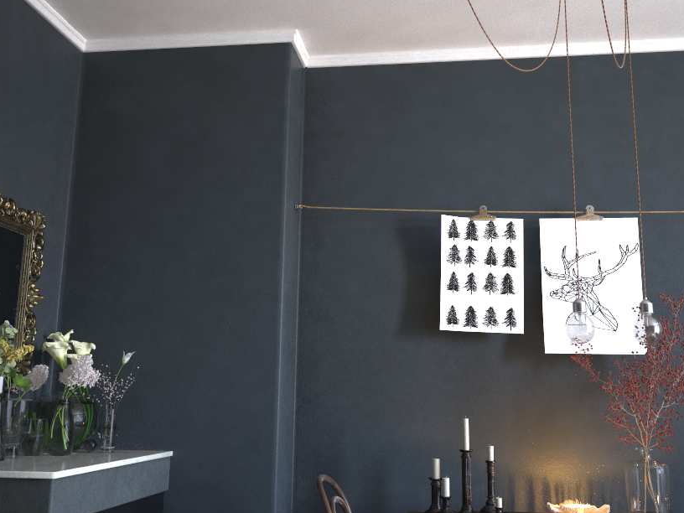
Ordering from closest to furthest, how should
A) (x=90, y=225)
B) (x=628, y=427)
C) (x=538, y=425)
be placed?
(x=628, y=427), (x=538, y=425), (x=90, y=225)

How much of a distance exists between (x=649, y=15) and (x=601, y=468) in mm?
2132

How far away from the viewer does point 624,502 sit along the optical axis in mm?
3336

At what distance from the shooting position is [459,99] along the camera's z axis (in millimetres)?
3816

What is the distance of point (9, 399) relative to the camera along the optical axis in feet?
9.64

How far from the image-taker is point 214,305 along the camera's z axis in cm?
351

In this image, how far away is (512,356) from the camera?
11.6 feet

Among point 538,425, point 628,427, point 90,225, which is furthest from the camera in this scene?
point 90,225

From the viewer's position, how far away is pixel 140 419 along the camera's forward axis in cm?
346

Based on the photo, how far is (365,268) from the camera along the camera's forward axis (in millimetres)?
3732

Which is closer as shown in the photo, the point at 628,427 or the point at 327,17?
the point at 628,427

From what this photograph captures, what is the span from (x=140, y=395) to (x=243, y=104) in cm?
147

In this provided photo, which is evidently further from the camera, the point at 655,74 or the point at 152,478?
the point at 655,74

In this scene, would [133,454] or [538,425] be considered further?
[538,425]

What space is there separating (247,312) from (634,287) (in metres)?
1.80

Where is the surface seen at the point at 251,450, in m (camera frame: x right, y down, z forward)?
(-0.41, 0.87, 3.35)

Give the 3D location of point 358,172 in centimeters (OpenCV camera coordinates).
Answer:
(9, -44, 383)

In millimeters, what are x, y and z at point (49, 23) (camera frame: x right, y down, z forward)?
(-1389, -1105, 3571)

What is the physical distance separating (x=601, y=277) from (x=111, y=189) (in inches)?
94.7

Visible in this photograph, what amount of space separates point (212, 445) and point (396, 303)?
1.09 meters

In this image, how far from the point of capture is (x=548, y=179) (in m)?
3.66

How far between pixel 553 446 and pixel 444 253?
1.03 meters

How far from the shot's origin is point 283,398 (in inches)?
136
